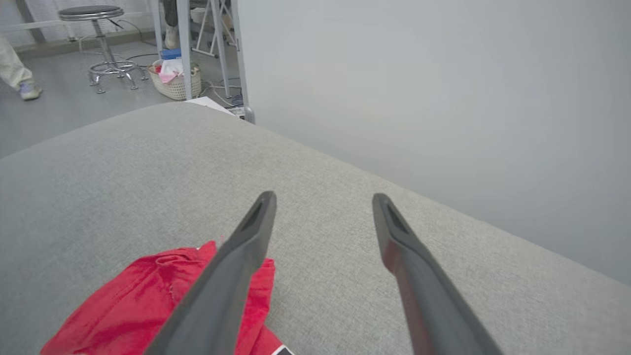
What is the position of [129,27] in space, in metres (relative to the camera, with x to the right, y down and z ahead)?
(-1.918, -1.563, 2.427)

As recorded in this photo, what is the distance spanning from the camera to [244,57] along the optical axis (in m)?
0.767

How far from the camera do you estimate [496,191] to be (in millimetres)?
516

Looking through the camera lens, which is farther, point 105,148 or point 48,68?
point 48,68

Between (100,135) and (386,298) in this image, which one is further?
(100,135)

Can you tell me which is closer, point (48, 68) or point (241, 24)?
point (241, 24)

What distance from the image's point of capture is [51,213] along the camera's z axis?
0.309 m

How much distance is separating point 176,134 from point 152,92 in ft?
5.011

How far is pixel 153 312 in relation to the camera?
7.46 inches

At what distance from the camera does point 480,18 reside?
15.37 inches

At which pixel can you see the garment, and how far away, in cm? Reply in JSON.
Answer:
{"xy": [147, 306], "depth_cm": 19.0}

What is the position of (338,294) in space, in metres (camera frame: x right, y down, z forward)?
(0.025, 0.118, 0.244)

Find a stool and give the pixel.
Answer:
[106,44]

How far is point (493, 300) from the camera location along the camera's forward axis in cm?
25.1

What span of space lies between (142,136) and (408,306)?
1.760 ft

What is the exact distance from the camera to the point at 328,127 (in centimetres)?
70.4

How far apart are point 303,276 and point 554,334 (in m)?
0.260

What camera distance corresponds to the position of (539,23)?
1.154 feet

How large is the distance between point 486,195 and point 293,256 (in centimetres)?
48.6
